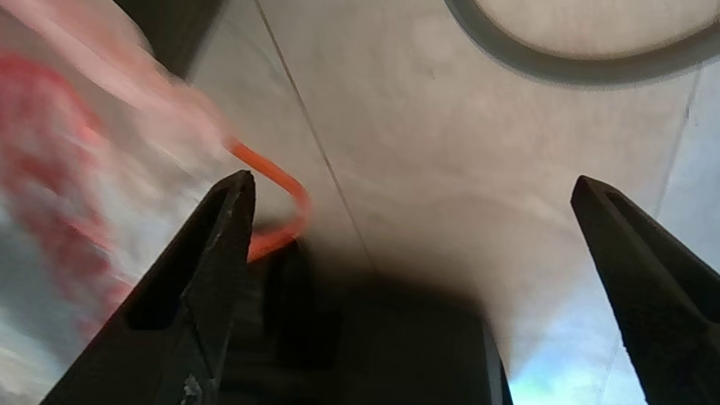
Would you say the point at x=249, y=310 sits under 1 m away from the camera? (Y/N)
Y.
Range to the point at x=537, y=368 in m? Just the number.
0.713
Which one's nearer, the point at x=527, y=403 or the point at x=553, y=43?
point at x=553, y=43
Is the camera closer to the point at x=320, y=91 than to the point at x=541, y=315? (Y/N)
Y.
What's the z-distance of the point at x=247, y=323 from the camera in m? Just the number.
0.417
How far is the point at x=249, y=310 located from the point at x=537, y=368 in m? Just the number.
0.512
